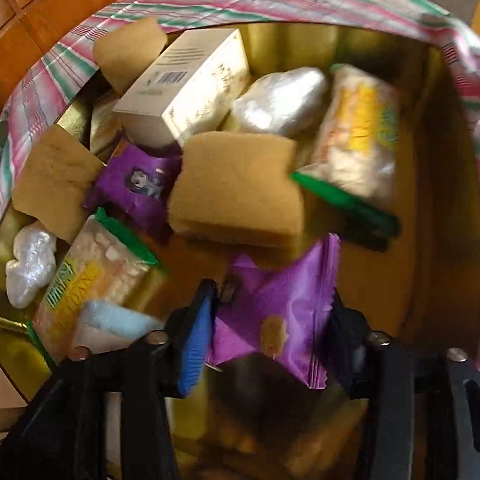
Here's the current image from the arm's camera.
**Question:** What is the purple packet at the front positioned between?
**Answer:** The gripper's two black jaws

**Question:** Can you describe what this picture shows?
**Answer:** A black gripper holds a shiny purple packet over a gold-coloured container holding brown sponge-like blocks, a white box and several wrapped items, with a plaid cloth around the rim.

**Question:** What's the minimum gripper opening that fits around the sponge seen at (237, 192) (millimeters)? A rough figure will do.
**Answer:** 62

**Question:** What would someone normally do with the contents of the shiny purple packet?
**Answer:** Eat them as a snack

